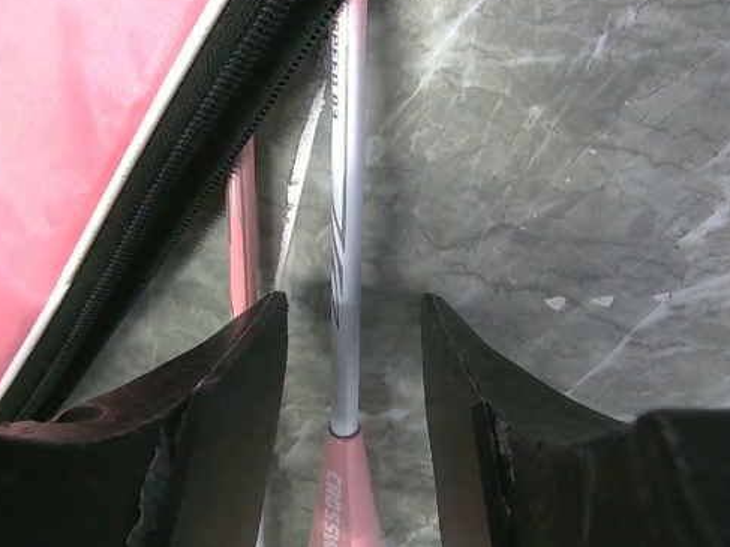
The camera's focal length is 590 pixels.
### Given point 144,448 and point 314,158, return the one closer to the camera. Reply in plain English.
That would be point 144,448.

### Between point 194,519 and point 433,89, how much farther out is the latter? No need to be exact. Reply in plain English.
The gap is 48 millimeters.

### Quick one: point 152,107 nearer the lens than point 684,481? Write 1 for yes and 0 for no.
0

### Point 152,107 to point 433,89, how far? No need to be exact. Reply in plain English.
Approximately 62 millimeters.

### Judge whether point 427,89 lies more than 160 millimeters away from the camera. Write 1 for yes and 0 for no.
0

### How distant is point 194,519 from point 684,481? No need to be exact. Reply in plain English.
I get 66 millimeters.

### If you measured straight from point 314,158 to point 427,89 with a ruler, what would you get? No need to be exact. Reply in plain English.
About 32 millimeters, straight-line.

